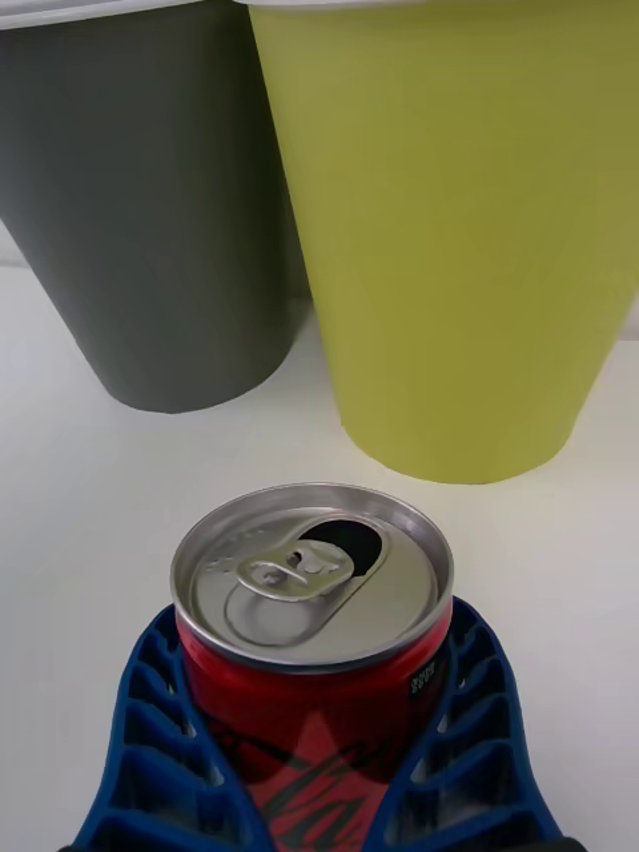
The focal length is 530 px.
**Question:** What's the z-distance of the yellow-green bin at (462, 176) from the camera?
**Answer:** 17.4 cm

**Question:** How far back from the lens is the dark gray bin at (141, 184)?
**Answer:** 25.8 cm

